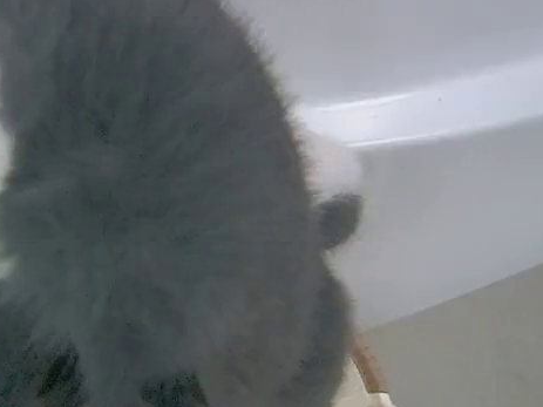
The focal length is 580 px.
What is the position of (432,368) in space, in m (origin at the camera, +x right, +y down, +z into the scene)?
(0.153, 0.163, 0.596)

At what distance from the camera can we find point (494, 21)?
22.2 cm

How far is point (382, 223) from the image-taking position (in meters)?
0.305

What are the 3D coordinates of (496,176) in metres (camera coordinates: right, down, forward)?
(0.091, -0.010, 0.270)

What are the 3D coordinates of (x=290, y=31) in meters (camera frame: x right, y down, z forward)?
(0.005, -0.061, 0.220)

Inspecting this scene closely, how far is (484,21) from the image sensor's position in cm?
22.1

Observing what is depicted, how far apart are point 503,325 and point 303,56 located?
534 mm

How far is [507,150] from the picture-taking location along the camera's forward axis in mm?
254

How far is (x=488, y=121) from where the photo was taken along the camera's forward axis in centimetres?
24.3

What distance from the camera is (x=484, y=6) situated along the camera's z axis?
21.7 cm

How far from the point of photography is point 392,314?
16.61 inches

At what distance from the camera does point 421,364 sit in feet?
1.941

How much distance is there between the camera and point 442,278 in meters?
0.366
